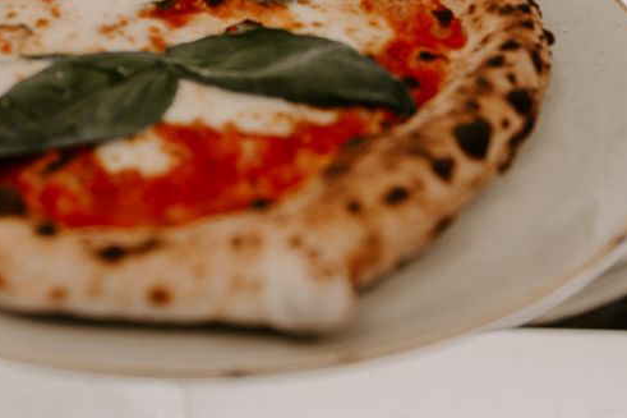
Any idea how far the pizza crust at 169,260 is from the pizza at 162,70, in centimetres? It comes to 10.4cm.
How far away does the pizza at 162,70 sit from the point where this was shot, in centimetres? Close to 69.6cm.
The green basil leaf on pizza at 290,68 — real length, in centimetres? Roughly 9.4cm.
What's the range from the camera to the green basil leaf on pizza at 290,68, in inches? Maybe 27.2in.
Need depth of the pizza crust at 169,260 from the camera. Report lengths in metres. 0.615m from the camera.
